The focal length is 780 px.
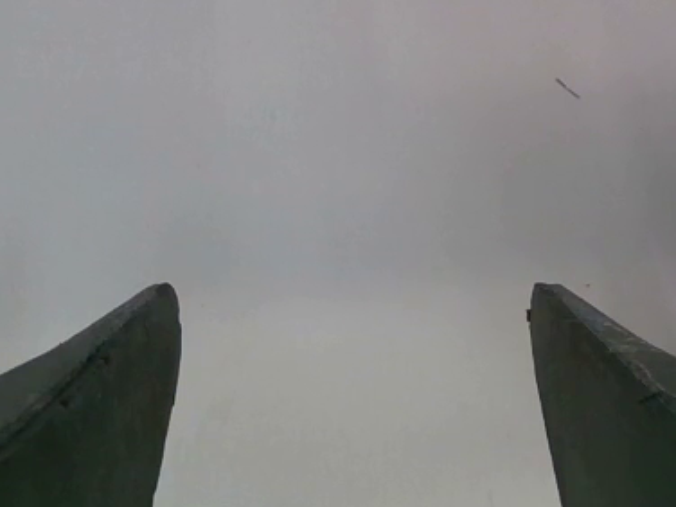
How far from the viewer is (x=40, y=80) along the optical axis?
29.6 cm

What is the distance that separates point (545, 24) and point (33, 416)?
11.57 inches

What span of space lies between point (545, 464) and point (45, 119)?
223 mm

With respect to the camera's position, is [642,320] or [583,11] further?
[583,11]

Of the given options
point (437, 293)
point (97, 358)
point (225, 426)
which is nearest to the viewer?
point (97, 358)

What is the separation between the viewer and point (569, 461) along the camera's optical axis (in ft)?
0.402

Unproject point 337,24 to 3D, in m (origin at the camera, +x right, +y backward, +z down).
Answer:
(0.000, -0.317, -0.095)

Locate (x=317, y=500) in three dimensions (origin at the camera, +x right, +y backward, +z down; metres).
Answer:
(-0.007, -0.267, 0.083)

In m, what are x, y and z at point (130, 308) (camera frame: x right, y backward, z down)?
(-0.035, -0.133, 0.009)

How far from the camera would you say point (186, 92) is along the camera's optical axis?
302mm

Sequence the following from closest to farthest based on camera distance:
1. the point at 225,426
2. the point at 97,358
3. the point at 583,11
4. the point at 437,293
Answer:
the point at 97,358
the point at 225,426
the point at 437,293
the point at 583,11

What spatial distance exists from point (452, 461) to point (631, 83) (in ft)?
0.578

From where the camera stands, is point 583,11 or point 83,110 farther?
point 583,11

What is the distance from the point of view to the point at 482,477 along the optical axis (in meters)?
0.275

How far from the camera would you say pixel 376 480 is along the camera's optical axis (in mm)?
271

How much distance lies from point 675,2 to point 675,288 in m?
0.134

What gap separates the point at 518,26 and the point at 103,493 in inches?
10.93

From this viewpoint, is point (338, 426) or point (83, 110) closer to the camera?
point (338, 426)

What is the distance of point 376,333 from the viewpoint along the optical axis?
0.934ft

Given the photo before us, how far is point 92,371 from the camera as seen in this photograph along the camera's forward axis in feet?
0.338

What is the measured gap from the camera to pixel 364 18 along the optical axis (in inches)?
12.56

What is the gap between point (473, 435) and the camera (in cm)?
27.8

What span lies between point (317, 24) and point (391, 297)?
117mm
